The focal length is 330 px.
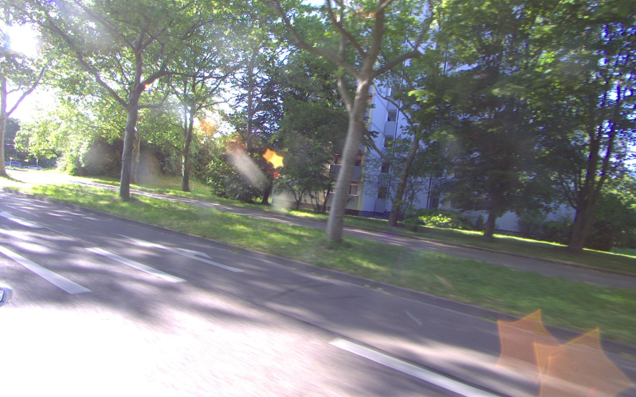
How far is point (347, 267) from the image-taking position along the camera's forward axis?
300 inches

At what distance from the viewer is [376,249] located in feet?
32.8

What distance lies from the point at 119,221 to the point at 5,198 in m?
8.39

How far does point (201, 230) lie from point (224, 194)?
17.8m

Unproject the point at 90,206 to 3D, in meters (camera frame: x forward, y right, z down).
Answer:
(14.13, -9.91, -0.03)

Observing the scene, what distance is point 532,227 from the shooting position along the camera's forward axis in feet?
86.5

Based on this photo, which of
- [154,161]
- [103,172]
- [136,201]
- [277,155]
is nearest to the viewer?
[136,201]

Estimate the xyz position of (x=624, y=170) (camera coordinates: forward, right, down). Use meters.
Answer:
(19.29, 18.01, -2.10)

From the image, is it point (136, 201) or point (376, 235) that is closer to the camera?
point (376, 235)

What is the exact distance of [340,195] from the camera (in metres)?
9.36

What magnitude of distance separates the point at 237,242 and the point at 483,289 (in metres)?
6.41

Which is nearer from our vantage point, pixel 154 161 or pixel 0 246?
pixel 0 246

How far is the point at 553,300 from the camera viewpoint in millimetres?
6607

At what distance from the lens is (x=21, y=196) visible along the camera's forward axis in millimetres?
17267

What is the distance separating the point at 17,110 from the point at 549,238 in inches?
1746

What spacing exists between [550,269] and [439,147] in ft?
18.3

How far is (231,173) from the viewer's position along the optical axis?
81.7 feet

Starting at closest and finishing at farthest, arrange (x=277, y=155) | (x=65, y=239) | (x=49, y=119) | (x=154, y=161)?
(x=65, y=239) → (x=277, y=155) → (x=49, y=119) → (x=154, y=161)

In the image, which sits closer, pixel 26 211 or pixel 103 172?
pixel 26 211

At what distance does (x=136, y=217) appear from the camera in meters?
12.5

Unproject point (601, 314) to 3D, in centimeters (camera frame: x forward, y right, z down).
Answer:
(602, 519, 190)

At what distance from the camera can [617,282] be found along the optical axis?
9604 millimetres

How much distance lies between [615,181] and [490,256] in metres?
13.8
